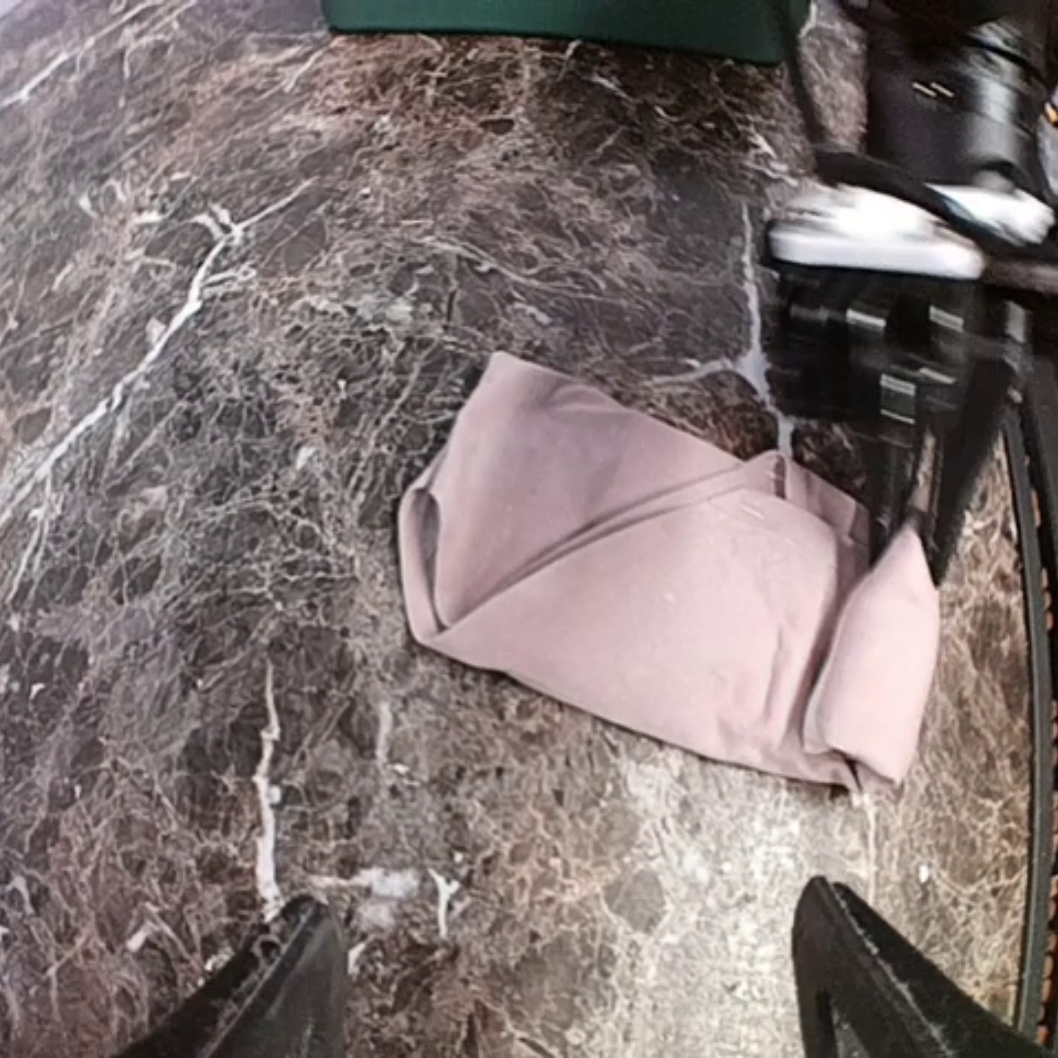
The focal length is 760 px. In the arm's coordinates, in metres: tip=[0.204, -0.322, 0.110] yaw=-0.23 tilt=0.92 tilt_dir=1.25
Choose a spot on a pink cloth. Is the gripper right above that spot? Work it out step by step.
Pink cloth: pixel (684, 589)
Where the gripper would land: (527, 921)
Offset right in the picture ≈ 0.044 m
Offset up in the picture ≈ 0.090 m
Picture right, in the arm's axes = (cos(yaw), sin(yaw)) = (cos(-0.23), sin(-0.23)) = (0.974, -0.228)
Picture up, in the arm's axes = (-sin(yaw), cos(yaw)) = (0.228, 0.974)
Move = offset right · picture right + offset up · picture up = 0.044 · (0.974, -0.228) + 0.090 · (0.228, 0.974) = (0.063, 0.078) m
Goal = tip + move = (0.204, -0.322) + (0.063, 0.078) = (0.267, -0.244) m
Length of the move = √(0.063² + 0.078²) = 0.100 m
Lined up (within 0.02 m)? 0.100 ≥ 0.02, so no
